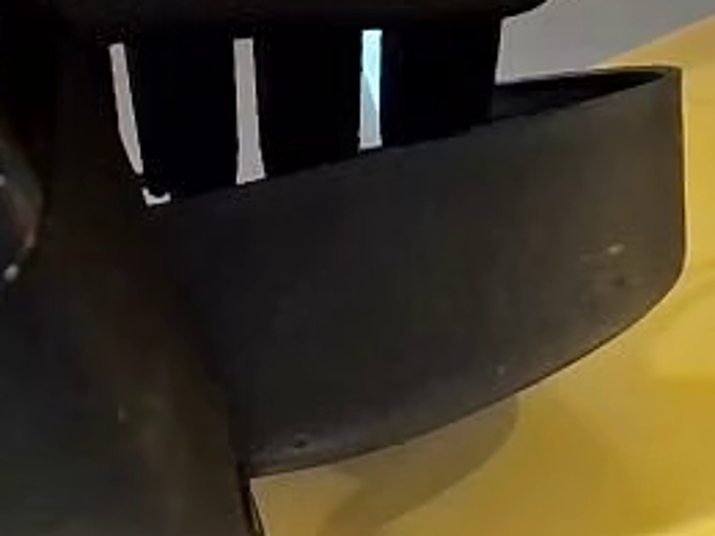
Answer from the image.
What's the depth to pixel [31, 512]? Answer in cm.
Its depth is about 5.8 cm.

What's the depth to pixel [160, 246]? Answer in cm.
Its depth is about 6.7 cm.

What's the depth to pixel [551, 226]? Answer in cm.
Its depth is about 8.8 cm.

